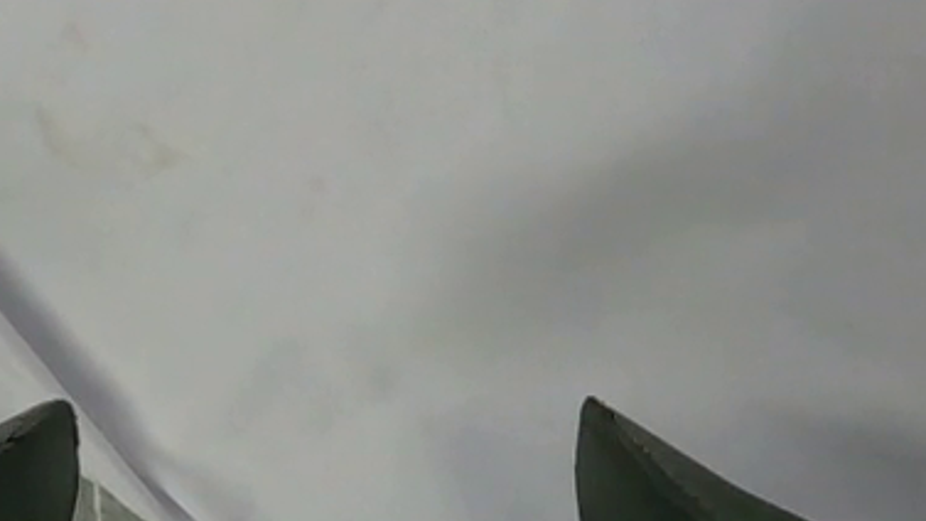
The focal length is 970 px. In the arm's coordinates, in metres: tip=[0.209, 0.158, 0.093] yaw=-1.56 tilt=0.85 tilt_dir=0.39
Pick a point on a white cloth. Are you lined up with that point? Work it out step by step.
White cloth: pixel (318, 101)
Going straight down, the gripper lands at: (479, 355)
Offset right in the picture ≈ -0.041 m
Offset up in the picture ≈ 0.060 m
Picture right, in the arm's axes = (cos(yaw), sin(yaw)) = (cos(-1.56), sin(-1.56)) = (0.011, -1.000)
Picture up, in the arm's axes = (-sin(yaw), cos(yaw)) = (1.000, 0.011)
Move = offset right * picture right + offset up * picture up = -0.041 * (0.011, -1.000) + 0.060 * (1.000, 0.011) = (0.060, 0.042) m
New position = tip + move = (0.209, 0.158) + (0.060, 0.042) = (0.269, 0.200) m
Length of the move = sqrt(0.060^2 + 0.042^2) = 0.073 m
Lined up (within 0.02 m)? 0.073 >= 0.02, so no
